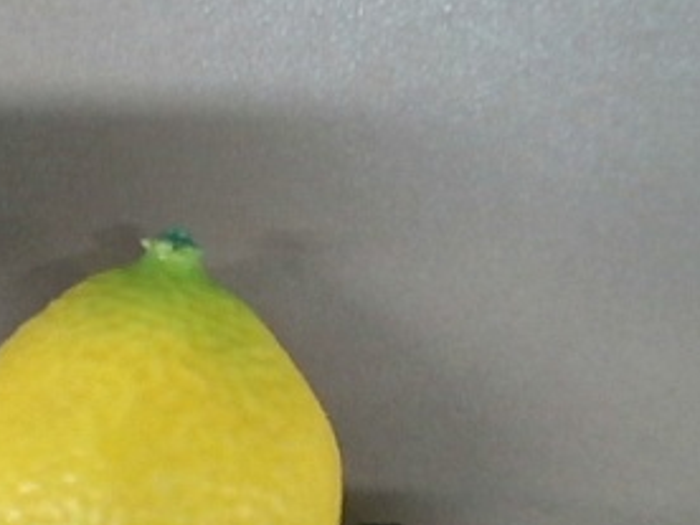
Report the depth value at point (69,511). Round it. The range from the camera to point (69,511) is 0.11 meters.
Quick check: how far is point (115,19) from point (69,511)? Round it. Between point (115,19) and point (69,511), the distance is 0.08 meters.
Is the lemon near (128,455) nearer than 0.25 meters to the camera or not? Yes
